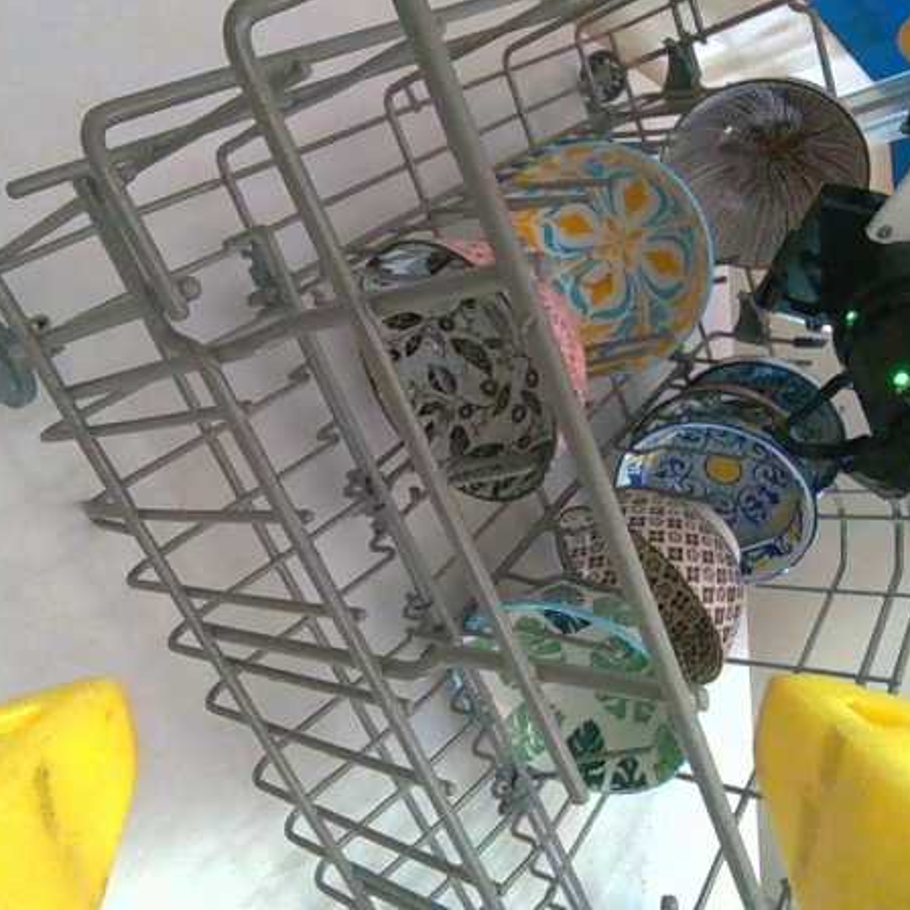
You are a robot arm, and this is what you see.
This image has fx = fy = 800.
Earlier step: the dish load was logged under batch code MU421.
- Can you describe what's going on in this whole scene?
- A grey wire dish rack, seen at a tilt, holds a mix of patterned bowls and plates. Two yellow gripper fingers show at the lower corners, and a dark device with small green lights is at the right, apparently part of another robot arm.
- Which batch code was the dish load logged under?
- Batch code MU421
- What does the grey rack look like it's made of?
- It looks like metal wire with a grey coating.
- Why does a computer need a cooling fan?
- A fan moves hot air away from parts like the processor so they don't overheat.
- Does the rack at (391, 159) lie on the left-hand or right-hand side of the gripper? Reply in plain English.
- Left.
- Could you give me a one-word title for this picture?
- Dishware
